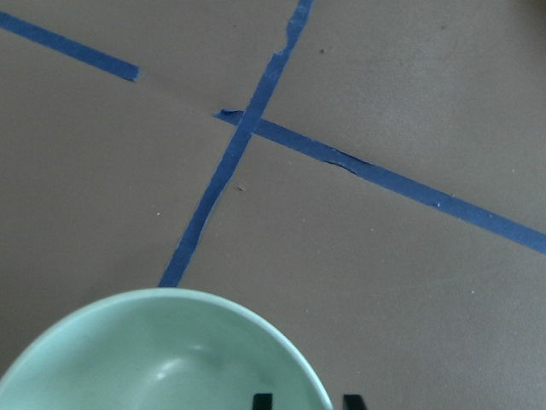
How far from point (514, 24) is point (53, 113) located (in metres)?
0.27

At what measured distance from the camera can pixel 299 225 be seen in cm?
20.8

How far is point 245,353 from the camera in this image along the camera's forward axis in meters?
0.19

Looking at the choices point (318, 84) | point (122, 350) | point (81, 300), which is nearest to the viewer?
point (122, 350)

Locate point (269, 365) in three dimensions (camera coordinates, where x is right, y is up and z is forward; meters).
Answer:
(-0.002, -0.076, 0.186)

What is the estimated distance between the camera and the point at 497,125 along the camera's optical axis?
0.22 metres

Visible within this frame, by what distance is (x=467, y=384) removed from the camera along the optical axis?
19.1 cm

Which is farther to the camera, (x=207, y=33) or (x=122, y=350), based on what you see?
(x=207, y=33)

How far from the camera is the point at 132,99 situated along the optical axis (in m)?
0.22

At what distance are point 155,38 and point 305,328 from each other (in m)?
0.18

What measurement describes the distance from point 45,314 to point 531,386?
0.24m

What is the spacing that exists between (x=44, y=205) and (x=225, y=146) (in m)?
0.10

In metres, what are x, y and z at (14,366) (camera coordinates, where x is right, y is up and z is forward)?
(-0.104, -0.066, 0.158)

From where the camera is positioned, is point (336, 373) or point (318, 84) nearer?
point (336, 373)

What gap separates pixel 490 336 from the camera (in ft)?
0.64

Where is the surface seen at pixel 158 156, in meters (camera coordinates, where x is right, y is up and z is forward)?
(-0.064, 0.026, 0.217)

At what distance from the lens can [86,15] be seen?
23.6 centimetres

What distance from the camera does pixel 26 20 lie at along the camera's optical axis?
23.6cm

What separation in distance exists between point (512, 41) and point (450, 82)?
47 mm

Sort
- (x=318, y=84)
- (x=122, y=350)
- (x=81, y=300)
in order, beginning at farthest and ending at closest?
(x=318, y=84) > (x=81, y=300) > (x=122, y=350)

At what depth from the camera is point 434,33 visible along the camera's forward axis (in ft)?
0.76

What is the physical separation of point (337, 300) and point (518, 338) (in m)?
0.09
